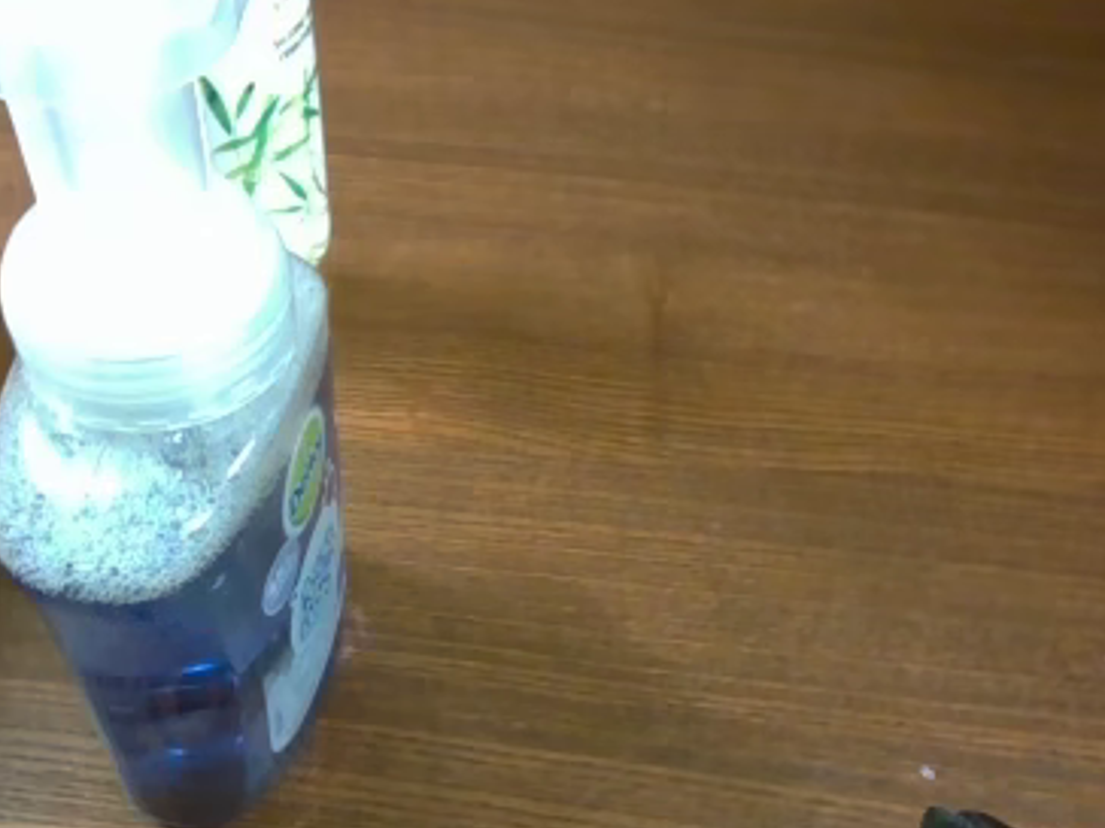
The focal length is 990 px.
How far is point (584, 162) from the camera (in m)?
0.39
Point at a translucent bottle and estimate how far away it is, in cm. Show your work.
Location: (165, 535)
Edge pixels: (3, 395), (330, 373)
Span in the image = √((330 - 3)² + (395 - 373)²) = 328 px
True span ≈ 5.0 cm
Distance from the camera = focal length × true span / span in the image = 990 × 5.0 / 328 = 15.1 cm
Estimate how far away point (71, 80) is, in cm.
11.3
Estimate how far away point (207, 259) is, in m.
0.14
